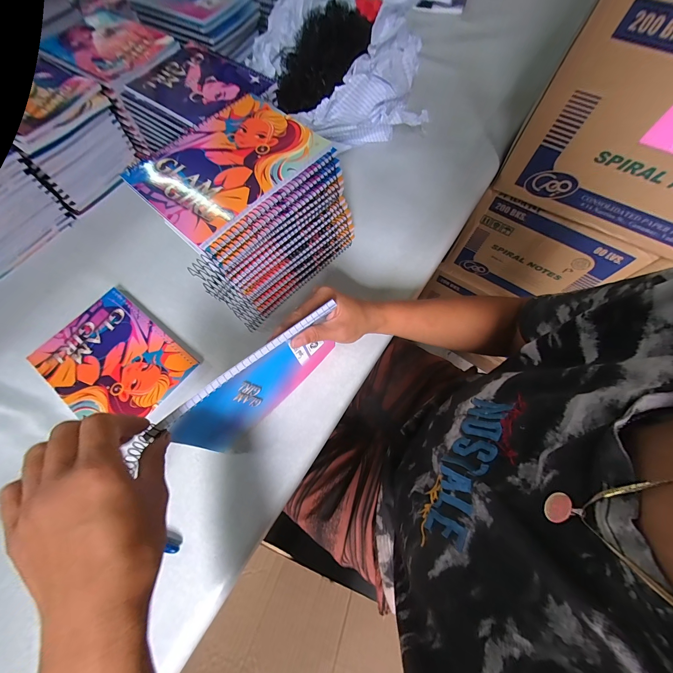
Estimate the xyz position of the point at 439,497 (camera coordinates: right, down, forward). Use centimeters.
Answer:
(9.3, 14.5, 25.8)

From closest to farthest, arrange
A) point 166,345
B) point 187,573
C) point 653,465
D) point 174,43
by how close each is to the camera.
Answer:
point 653,465 < point 187,573 < point 166,345 < point 174,43

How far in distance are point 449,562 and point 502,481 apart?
2.78 inches

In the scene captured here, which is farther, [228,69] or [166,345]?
[228,69]

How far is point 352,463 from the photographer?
0.488 metres

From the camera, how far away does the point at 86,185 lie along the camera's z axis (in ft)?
1.632

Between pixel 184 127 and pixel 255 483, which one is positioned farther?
pixel 184 127

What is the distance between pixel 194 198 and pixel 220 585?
0.421 meters

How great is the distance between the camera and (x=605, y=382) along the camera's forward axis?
0.191m

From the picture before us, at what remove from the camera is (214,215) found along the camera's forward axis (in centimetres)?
29.9

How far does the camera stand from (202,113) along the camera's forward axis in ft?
1.380

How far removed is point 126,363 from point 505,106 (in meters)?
0.781

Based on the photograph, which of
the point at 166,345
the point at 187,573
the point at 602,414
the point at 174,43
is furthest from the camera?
the point at 174,43

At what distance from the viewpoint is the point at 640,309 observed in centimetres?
19.6

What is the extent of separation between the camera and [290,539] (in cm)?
50.4

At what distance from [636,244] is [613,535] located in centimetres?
60.8

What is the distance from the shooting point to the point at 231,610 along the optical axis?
1.412 ft

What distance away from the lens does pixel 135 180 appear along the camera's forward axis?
319mm

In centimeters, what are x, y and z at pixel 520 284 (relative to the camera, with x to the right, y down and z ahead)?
(47.5, -13.3, 73.6)

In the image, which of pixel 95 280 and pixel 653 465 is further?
pixel 95 280

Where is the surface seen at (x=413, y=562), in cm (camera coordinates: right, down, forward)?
(6.4, 18.9, 23.8)

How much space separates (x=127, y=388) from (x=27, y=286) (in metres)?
0.270

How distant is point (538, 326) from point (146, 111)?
2.083ft
